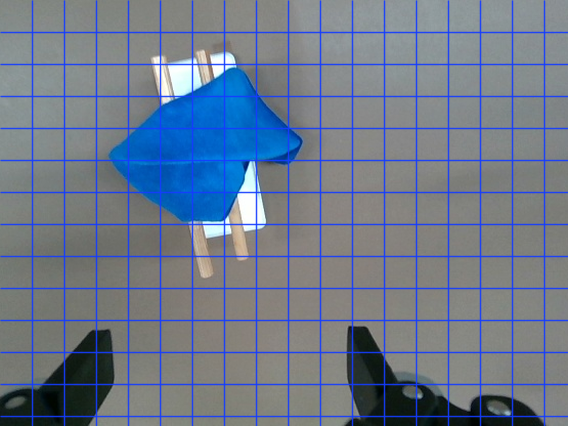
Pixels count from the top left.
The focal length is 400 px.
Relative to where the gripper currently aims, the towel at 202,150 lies 4.6 centimeters to the left and 7.6 centimeters up.
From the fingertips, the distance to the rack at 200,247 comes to 27.7 centimeters.
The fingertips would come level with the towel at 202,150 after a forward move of 24.8 centimeters.
